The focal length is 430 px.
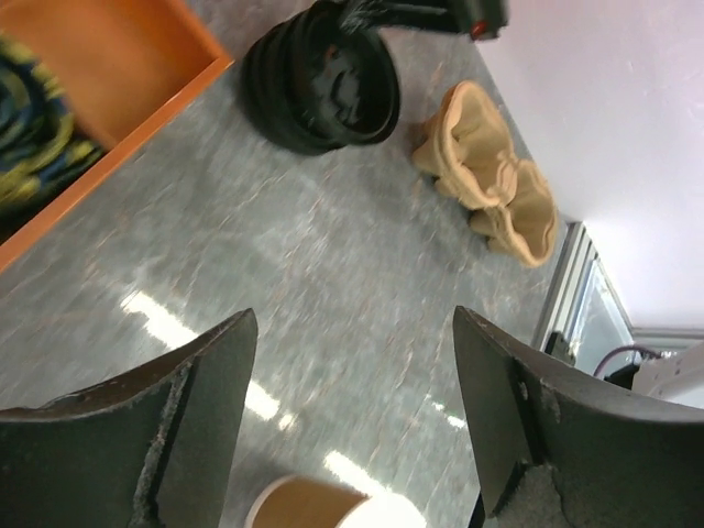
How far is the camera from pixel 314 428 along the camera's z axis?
32.4cm

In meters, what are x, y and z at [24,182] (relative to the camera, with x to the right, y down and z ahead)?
(-0.135, -0.034, 0.172)

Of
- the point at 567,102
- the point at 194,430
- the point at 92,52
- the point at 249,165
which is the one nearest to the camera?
the point at 194,430

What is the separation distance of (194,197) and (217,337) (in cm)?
18.8

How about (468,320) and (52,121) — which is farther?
(52,121)

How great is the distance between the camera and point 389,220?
398mm

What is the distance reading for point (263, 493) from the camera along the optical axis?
0.951 ft

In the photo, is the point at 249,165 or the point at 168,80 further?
the point at 249,165

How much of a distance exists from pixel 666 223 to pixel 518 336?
1.034 feet

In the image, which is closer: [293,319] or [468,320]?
[468,320]

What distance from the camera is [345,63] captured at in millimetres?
291

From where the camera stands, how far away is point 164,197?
0.265m

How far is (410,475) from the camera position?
389mm

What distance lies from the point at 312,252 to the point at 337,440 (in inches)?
5.85

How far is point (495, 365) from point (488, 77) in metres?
0.529

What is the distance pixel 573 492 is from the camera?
0.068 metres

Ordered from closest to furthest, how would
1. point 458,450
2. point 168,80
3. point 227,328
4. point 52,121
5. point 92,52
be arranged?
point 227,328 < point 52,121 < point 92,52 < point 168,80 < point 458,450

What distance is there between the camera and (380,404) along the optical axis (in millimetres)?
371

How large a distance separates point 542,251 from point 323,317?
10.89 inches

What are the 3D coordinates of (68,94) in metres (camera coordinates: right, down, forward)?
(-0.157, -0.093, 0.231)

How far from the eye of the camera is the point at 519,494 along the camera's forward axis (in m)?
0.090

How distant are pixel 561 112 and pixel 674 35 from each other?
0.140m

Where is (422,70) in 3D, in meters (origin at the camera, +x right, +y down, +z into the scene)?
(0.068, -0.205, 0.451)
